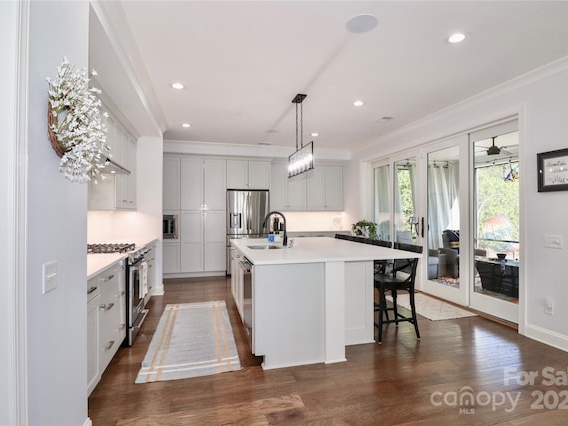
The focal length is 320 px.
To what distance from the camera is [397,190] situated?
5738mm

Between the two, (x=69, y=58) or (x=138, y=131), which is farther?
(x=138, y=131)

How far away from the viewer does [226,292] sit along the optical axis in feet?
16.9

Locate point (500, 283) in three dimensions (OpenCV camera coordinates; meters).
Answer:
(2.63, 0.85, 3.80)

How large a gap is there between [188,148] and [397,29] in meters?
4.70

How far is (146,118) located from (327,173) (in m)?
4.48

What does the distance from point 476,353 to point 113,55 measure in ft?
13.1

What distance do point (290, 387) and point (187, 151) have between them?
5.03 metres

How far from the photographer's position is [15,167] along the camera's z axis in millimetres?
1129

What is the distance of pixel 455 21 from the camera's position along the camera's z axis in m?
2.35

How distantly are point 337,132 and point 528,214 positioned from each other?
3172 mm

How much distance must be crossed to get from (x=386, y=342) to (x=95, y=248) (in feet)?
10.2

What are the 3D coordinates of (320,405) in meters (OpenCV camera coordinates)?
(0.24, 1.29, 2.11)

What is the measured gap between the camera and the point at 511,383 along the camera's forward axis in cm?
236

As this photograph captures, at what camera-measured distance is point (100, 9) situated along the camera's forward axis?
2.07m

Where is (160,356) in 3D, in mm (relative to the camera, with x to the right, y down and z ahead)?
(-1108, 1287, 2843)

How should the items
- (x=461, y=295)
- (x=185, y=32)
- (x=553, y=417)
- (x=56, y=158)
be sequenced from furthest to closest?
(x=461, y=295)
(x=185, y=32)
(x=553, y=417)
(x=56, y=158)

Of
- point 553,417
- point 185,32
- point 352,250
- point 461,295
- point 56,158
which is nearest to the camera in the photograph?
point 56,158

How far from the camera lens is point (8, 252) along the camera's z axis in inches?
43.9

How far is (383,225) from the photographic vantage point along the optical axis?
6200mm

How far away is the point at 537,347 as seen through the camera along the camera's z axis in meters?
2.98

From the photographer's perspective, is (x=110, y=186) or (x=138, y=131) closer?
(x=110, y=186)

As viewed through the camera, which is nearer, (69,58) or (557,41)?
(69,58)
